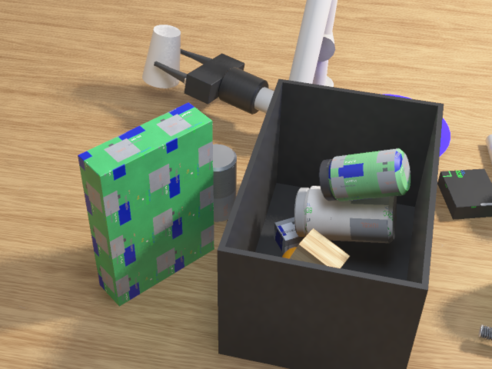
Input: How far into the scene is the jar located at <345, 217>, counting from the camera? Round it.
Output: 1.2 metres
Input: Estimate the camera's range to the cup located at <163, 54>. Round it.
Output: 1.5 metres
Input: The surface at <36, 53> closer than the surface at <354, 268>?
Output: No
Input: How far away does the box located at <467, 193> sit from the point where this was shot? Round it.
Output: 1.3 metres
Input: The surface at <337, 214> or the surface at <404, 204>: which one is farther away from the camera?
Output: The surface at <404, 204>
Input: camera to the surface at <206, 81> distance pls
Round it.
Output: 1.4 metres
